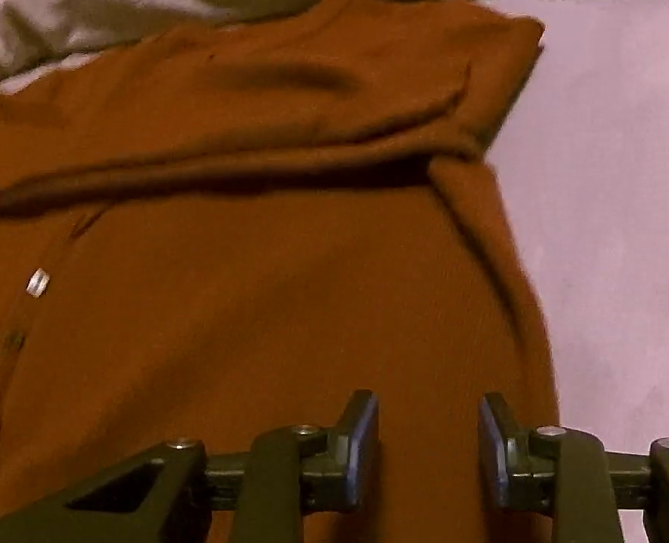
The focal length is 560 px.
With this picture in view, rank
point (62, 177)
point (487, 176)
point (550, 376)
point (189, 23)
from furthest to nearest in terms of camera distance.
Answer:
point (189, 23) → point (62, 177) → point (487, 176) → point (550, 376)

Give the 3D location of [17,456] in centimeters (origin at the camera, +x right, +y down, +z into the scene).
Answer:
(-13.3, 7.3, 19.5)

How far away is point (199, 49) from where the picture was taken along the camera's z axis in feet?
1.458

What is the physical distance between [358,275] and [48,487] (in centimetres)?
15.1

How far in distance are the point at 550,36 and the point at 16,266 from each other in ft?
1.219

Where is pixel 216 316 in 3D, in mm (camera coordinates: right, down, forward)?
(-48, 18, 222)

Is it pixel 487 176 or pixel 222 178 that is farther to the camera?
pixel 222 178

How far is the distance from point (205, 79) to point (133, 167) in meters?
0.105

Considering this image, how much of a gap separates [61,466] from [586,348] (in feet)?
0.664

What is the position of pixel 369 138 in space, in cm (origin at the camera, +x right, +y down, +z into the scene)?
(1.6, -6.5, 27.1)

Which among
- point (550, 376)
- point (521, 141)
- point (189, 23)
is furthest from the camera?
point (189, 23)

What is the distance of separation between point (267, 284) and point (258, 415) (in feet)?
0.194

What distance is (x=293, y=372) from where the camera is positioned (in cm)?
20.0

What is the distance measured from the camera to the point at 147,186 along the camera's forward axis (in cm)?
29.5

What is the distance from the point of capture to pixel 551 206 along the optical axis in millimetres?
240

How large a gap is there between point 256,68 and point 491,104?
15.3cm

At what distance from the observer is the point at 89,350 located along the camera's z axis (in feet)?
0.747

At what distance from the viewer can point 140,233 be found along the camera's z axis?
10.79 inches

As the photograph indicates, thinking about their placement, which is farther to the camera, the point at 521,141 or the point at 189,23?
the point at 189,23

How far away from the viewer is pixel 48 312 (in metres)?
0.245

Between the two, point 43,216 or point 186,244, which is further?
point 43,216

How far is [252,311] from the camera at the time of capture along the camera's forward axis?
0.222 metres

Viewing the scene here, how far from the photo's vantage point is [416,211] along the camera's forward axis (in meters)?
0.243
